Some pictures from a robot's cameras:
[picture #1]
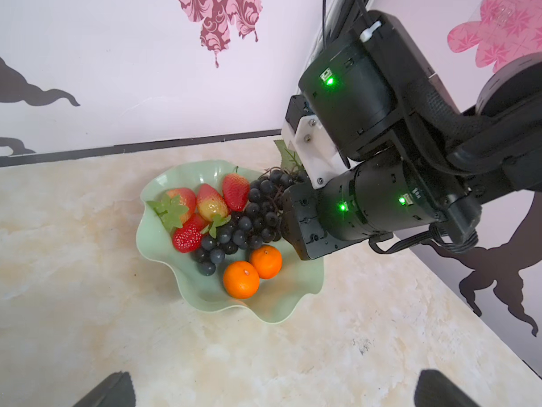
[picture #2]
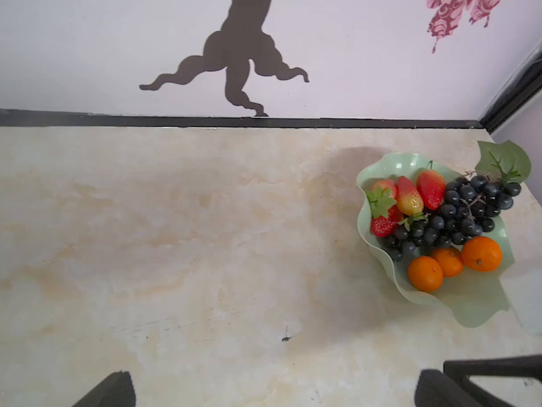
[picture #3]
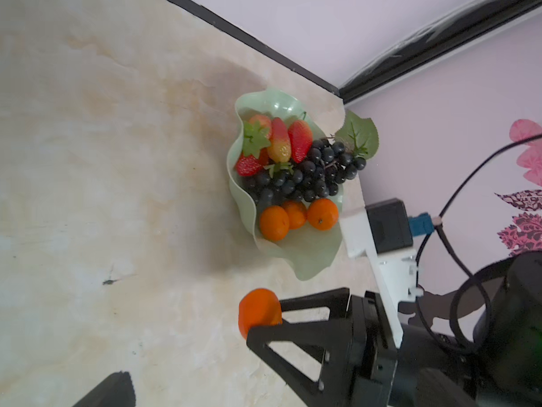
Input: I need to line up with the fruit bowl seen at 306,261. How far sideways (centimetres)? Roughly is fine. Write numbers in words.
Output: Five centimetres right.
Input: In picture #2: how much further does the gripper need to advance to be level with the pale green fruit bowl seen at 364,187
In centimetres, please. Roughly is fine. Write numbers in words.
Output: Thirty centimetres.
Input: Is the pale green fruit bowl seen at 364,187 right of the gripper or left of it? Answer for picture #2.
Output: Right.
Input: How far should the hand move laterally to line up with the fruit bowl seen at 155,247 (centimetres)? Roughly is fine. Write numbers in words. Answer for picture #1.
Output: Twelve centimetres left.
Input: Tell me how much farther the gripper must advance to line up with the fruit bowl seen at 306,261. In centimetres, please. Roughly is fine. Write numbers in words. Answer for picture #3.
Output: Twenty-six centimetres.
